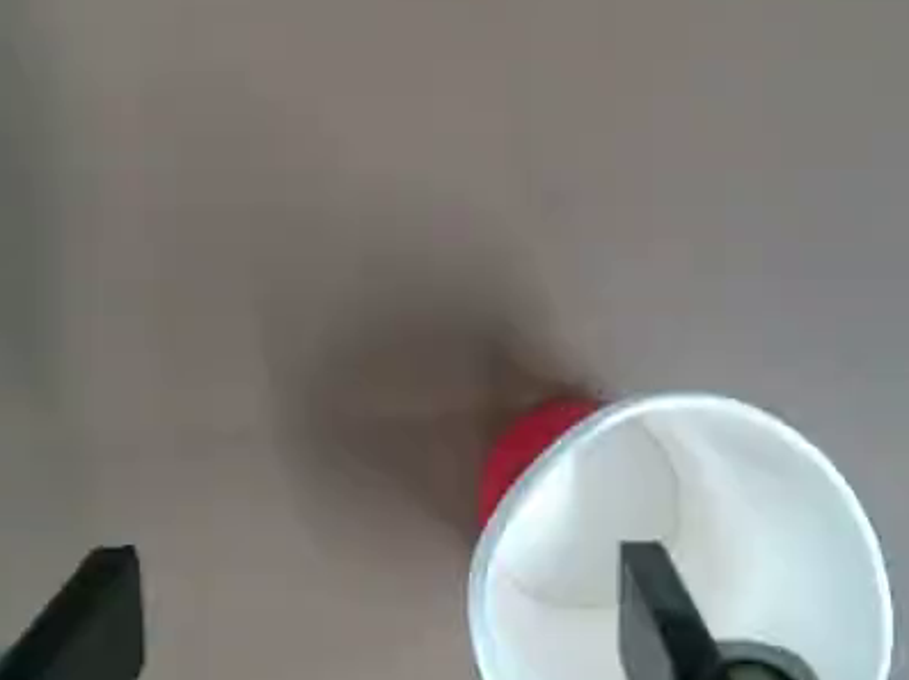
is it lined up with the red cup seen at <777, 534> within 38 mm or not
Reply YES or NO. NO
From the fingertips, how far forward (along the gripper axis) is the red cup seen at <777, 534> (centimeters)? 3.6
